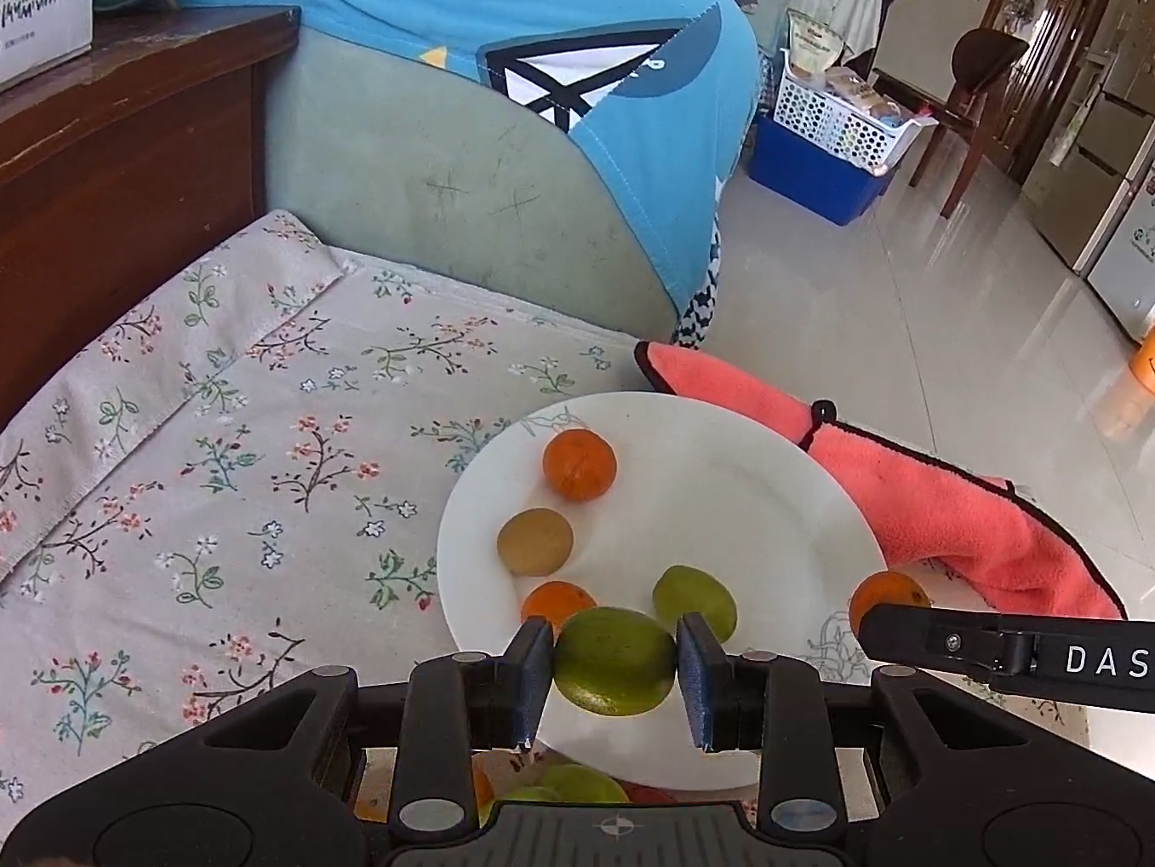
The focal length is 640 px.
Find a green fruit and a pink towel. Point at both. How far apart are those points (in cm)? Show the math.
Green fruit: pixel (611, 655), depth ≈ 14.1 cm
Pink towel: pixel (923, 508), depth ≈ 31.2 cm
Gap in the image plane ≈ 16.5 cm
Depth gap = 31.2 - 14.1 = 17.1 cm
Total distance = sqrt(gap in the image plane^2 + depth gap^2) = sqrt(16.5^2 + 17.1^2) = 23.8 cm
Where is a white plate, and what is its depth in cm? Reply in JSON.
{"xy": [711, 490], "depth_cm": 31.9}
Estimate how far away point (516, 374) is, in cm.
36.6
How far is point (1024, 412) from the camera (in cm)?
122.0
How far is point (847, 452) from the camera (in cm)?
33.4
